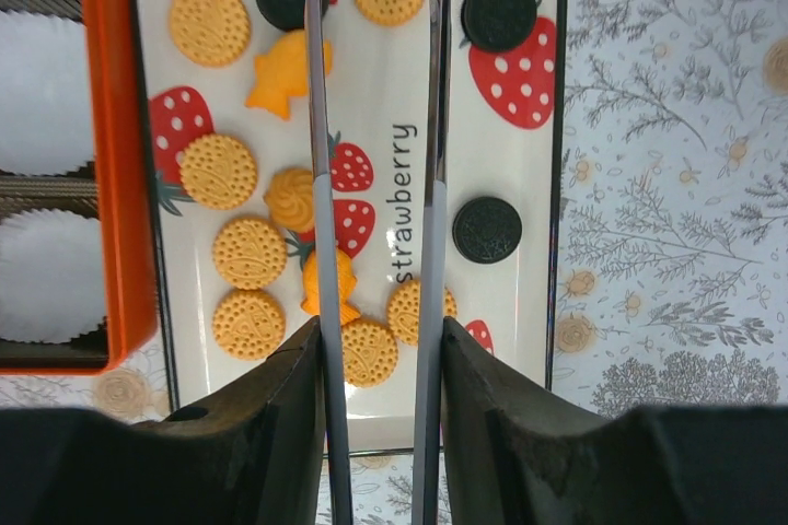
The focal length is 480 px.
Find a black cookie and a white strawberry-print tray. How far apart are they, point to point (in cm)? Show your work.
Black cookie: at (486, 223), depth: about 31.6 cm
White strawberry-print tray: at (499, 148), depth: about 32.0 cm
Offset across the image: about 5.2 cm
Depth offset = 32.0 - 31.6 = 0.4 cm
Distance = sqrt(offset across the image^2 + depth offset^2) = sqrt(5.2^2 + 0.4^2) = 5.2 cm
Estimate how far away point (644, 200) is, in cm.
33.8
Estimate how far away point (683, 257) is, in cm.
34.7
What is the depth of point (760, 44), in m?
0.32
